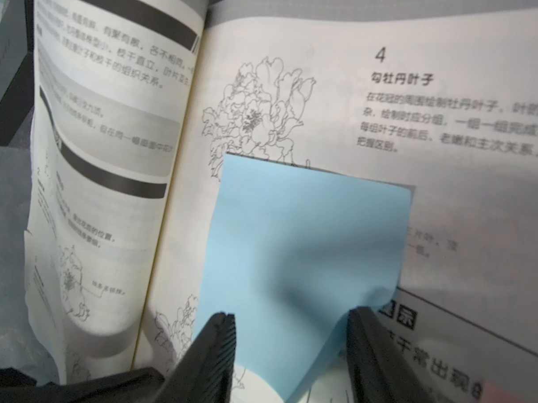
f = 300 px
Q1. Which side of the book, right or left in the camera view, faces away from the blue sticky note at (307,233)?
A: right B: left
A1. A

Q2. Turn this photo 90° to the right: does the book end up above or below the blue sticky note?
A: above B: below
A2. B

